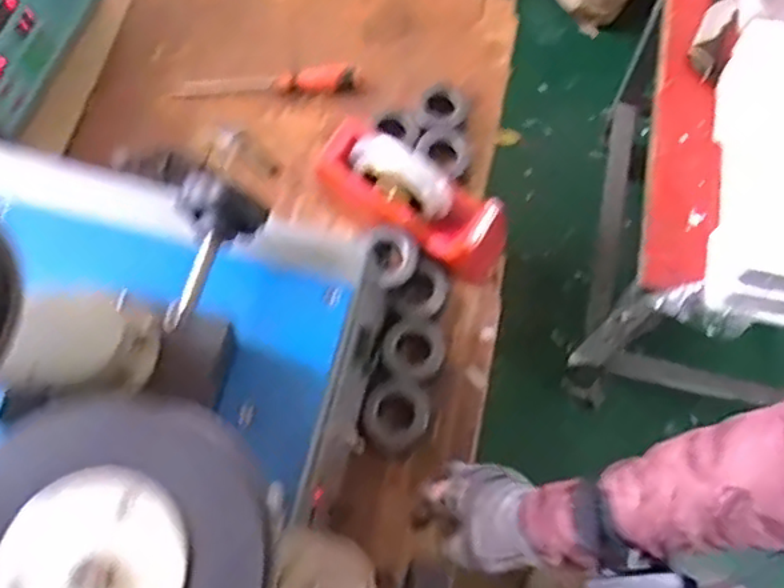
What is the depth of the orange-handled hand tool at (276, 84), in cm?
88.0
